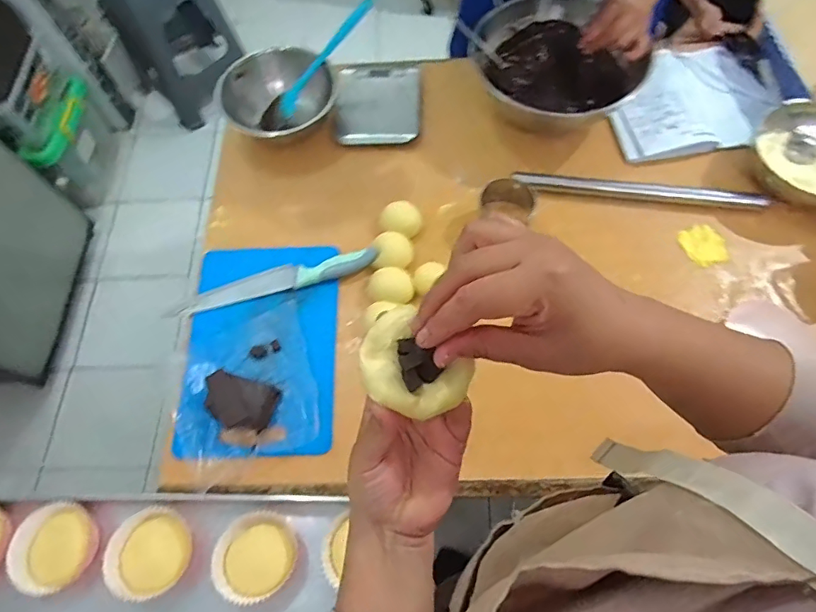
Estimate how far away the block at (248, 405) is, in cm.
61.5
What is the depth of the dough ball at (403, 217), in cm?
73.4
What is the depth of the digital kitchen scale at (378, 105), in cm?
83.8
